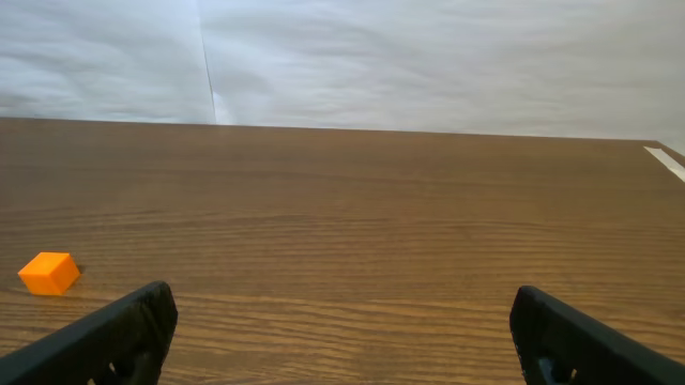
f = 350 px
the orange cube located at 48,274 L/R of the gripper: left
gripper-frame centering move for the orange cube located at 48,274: left 250 millimetres, down 124 millimetres
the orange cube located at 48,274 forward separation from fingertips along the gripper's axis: 149 millimetres
